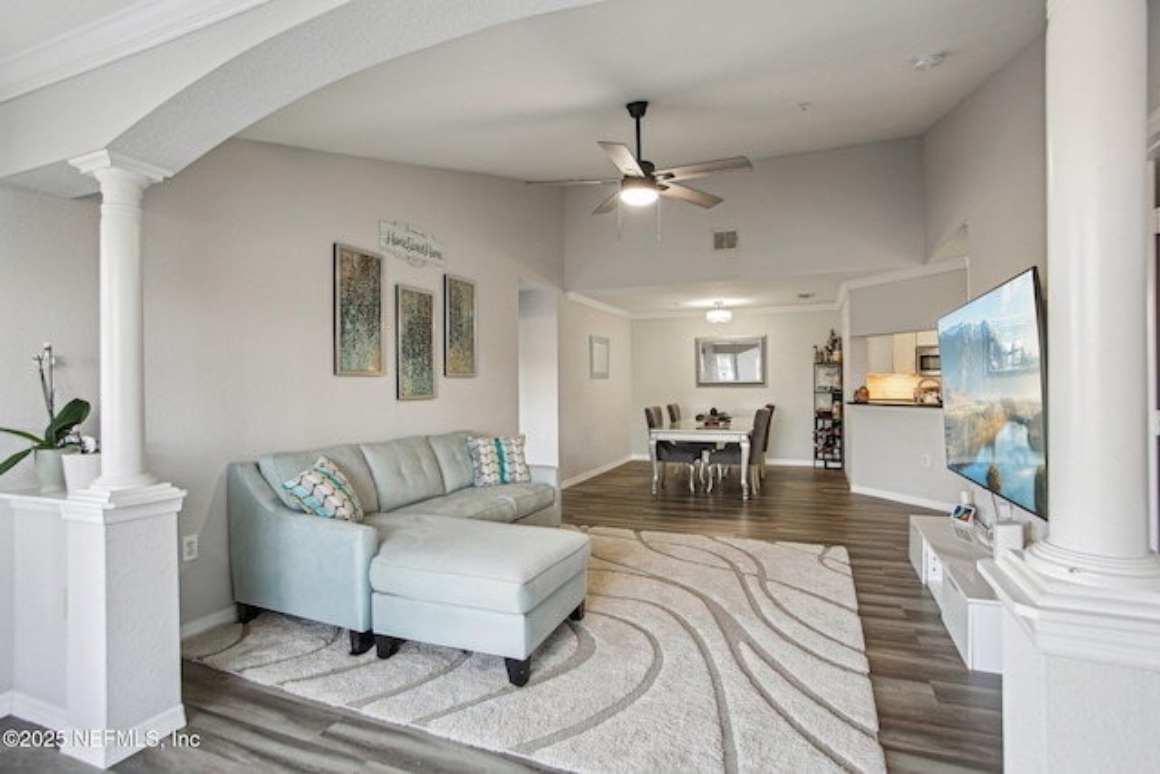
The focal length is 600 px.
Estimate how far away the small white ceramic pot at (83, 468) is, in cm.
216.7
